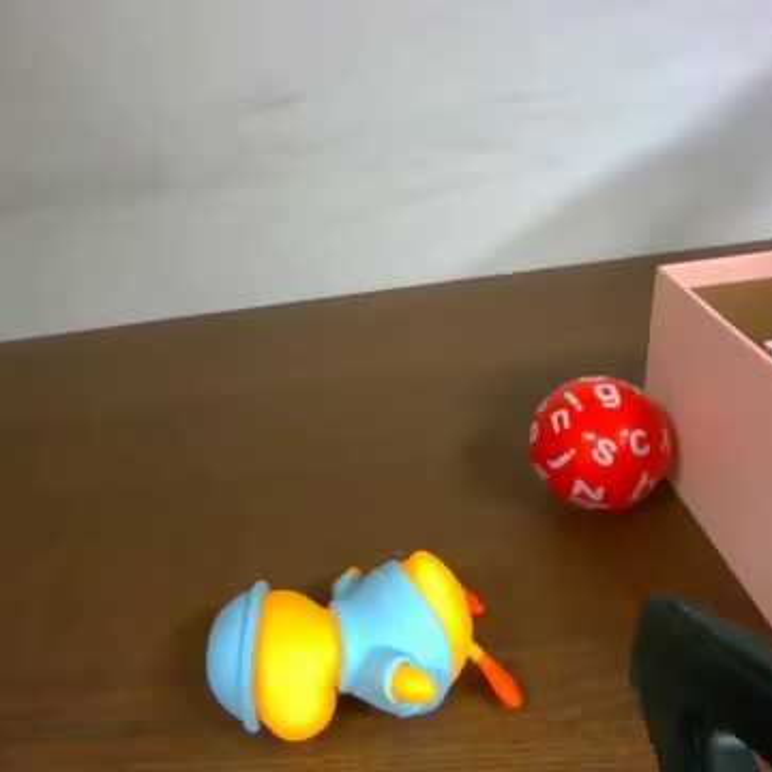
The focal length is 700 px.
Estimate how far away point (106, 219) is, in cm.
61.1
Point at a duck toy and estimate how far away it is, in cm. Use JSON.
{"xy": [380, 646], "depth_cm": 24.9}
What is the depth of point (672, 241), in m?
0.600
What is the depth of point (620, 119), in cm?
55.4
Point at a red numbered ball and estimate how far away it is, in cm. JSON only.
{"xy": [599, 429], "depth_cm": 31.8}
